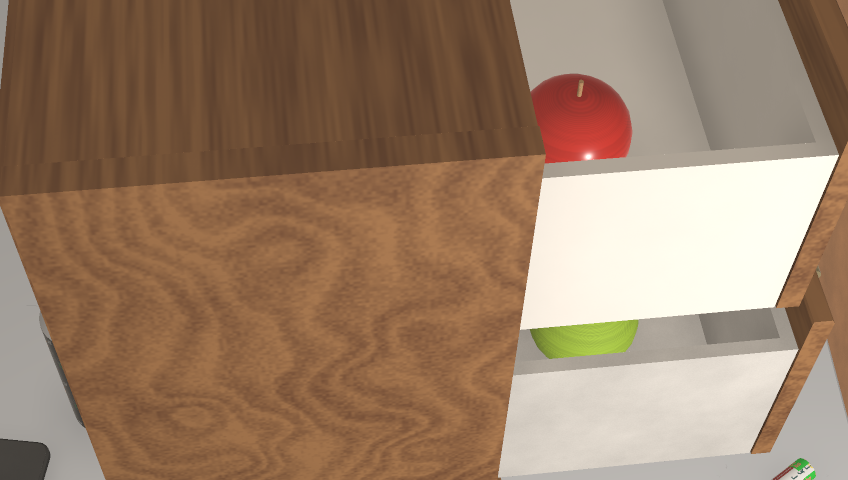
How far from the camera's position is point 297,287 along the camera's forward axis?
1.862 feet

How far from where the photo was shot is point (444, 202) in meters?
0.532

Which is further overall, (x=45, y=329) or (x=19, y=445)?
(x=19, y=445)

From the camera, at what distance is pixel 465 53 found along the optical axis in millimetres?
546

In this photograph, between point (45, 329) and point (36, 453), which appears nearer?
point (45, 329)

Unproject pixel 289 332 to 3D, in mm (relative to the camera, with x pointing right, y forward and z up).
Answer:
(-60, 595, -42)

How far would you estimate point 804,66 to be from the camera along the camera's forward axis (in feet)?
1.995

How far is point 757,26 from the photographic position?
2.107 feet

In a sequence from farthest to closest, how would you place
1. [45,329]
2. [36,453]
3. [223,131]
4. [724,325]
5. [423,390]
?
1. [36,453]
2. [45,329]
3. [724,325]
4. [423,390]
5. [223,131]

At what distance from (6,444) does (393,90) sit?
1.929ft

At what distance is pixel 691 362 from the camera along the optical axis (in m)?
0.710

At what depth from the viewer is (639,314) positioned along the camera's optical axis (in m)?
0.664

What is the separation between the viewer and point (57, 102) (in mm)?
526

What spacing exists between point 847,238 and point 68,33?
1153 mm

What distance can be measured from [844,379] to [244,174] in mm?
1179

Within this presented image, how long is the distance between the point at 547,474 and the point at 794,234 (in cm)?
42.1

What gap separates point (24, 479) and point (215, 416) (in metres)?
0.390

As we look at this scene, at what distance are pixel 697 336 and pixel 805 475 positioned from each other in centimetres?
20.0

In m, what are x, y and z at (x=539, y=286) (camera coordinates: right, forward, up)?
(0.055, 0.633, -0.022)

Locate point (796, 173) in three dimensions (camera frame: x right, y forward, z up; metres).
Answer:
(0.164, 0.584, 0.029)

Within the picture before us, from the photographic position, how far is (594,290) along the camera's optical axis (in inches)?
25.26

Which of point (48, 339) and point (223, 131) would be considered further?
point (48, 339)

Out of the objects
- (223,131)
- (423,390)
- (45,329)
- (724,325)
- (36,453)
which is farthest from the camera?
(36,453)
